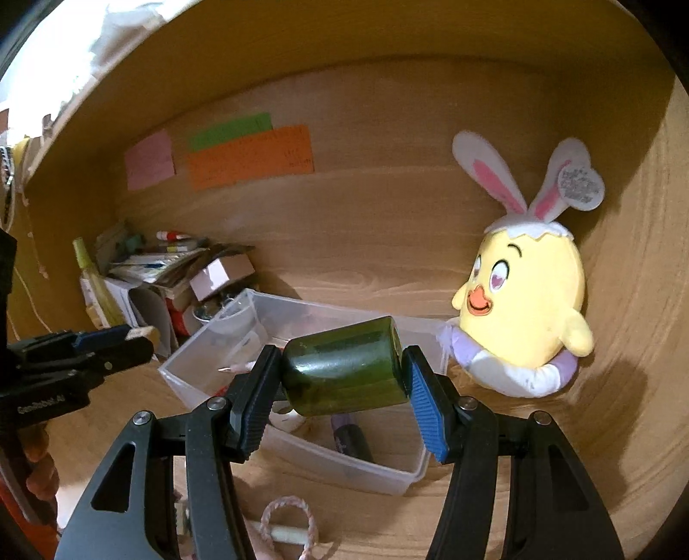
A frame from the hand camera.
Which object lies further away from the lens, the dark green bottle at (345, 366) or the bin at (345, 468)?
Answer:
bin
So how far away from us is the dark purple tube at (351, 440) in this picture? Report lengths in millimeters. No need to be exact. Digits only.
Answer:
201
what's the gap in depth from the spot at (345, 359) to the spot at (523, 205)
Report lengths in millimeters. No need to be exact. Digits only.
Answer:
112
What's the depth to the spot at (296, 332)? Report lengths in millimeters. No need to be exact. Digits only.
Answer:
345
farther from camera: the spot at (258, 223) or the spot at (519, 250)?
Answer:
spot at (258, 223)
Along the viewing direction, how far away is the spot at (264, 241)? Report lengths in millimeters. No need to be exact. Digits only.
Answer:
378
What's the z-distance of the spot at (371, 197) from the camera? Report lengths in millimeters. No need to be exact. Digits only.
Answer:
312
